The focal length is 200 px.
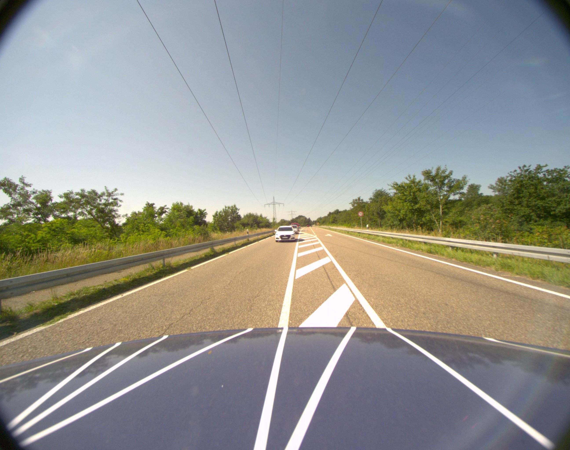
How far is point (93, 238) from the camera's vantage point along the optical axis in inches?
429

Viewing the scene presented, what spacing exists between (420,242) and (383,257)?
293cm

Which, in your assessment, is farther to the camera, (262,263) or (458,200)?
(458,200)

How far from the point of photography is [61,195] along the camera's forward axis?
16.4 metres

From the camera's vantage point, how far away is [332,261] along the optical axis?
9.06 meters

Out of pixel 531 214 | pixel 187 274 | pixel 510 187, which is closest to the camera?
pixel 187 274

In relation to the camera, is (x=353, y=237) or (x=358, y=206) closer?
(x=353, y=237)

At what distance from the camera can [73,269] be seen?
711 cm

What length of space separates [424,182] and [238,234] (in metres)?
21.7

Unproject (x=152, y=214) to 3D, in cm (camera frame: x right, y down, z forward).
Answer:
(-1088, -106, 1631)

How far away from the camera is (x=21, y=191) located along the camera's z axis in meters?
13.8

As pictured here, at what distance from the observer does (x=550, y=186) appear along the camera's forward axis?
21741mm

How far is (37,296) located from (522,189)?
124 ft

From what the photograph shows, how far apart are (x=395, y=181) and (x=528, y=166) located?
18.1 m

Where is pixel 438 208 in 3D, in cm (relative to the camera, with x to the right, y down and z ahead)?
(1382, -167, 1812)

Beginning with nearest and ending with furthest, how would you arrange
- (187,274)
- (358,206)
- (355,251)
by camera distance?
(187,274) → (355,251) → (358,206)

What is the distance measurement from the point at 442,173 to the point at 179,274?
21.0 m

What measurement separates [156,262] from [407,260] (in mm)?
9543

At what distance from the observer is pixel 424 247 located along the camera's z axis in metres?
9.75

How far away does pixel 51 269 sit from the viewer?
661cm

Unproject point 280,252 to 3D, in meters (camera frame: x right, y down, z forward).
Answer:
(-0.33, 1.51, 12.12)

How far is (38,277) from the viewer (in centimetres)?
632

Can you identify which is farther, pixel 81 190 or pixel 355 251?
pixel 81 190
